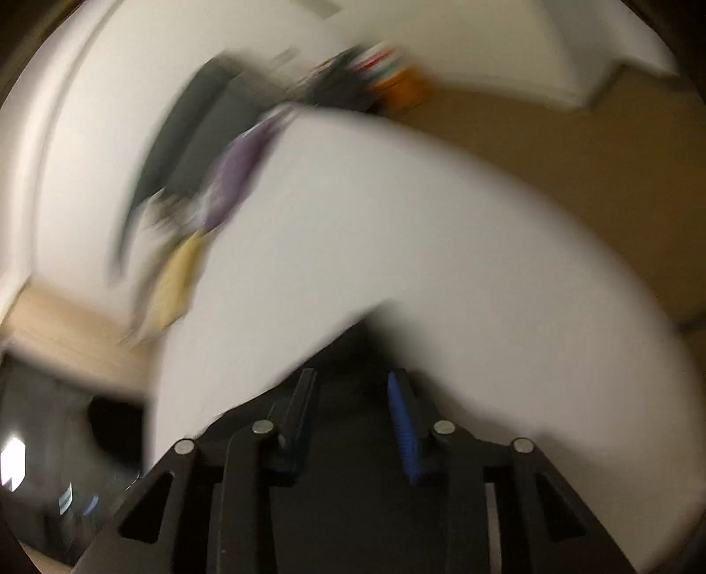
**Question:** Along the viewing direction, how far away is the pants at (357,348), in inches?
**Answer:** Estimated at 6.2 inches.

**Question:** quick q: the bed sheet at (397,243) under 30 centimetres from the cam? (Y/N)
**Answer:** Y

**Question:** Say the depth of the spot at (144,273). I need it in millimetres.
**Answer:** It's roughly 1122 millimetres from the lens.

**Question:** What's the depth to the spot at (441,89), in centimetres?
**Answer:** Somewhere near 99.2 centimetres.

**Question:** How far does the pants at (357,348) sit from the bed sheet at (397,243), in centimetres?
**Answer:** About 6.9 centimetres, straight-line.

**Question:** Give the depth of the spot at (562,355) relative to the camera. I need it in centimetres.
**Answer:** Estimated at 8.1 centimetres.

